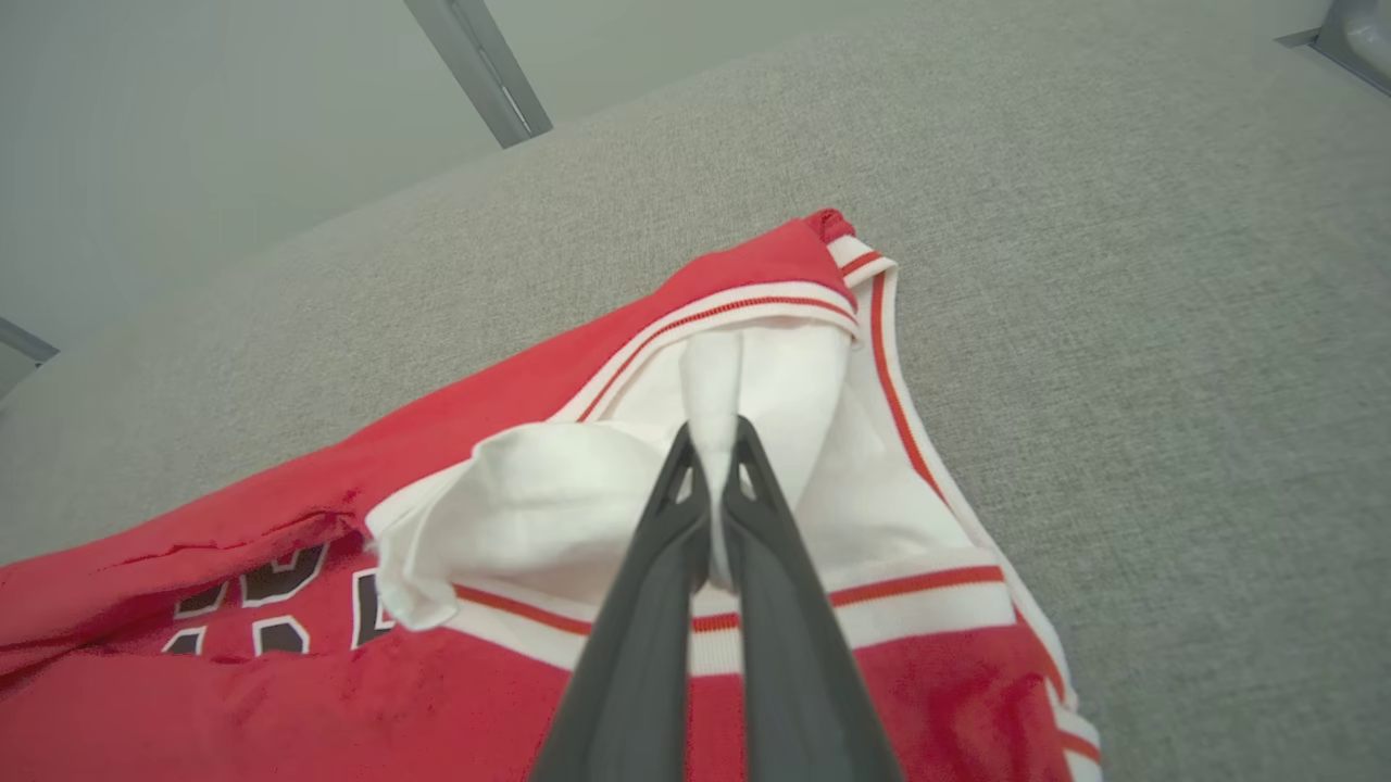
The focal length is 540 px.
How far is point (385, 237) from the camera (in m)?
0.339
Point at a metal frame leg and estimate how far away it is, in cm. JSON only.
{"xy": [477, 71], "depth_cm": 61.3}
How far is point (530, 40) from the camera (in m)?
0.600
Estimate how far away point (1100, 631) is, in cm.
11.9
